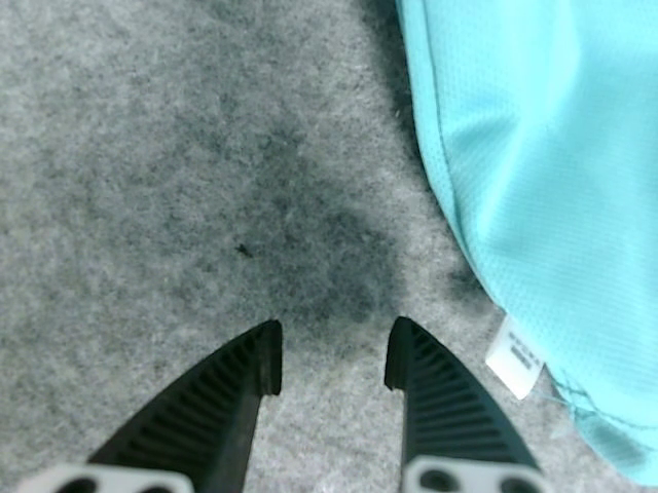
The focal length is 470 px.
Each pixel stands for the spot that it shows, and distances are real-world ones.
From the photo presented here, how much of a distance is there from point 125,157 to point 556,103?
127mm

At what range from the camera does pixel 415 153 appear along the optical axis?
0.455ft

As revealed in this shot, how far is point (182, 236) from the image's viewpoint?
132 mm

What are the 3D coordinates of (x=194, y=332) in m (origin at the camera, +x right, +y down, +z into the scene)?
(-0.036, 0.025, 0.132)

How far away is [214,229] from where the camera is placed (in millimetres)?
133

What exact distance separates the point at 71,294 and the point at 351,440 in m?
0.089

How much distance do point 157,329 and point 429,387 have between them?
7.7cm

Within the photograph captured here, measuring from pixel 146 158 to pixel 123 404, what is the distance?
0.225ft

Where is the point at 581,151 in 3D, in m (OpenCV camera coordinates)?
(0.078, -0.027, 0.141)

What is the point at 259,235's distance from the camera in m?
0.134

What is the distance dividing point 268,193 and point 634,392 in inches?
4.73

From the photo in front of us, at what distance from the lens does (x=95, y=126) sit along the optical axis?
13.1 centimetres

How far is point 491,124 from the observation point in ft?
0.435

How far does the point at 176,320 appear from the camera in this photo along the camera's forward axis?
0.131m

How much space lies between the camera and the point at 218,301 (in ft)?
0.435

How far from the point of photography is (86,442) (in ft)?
0.423

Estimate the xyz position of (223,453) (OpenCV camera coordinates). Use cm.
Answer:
(-1.7, 3.7, 8.1)
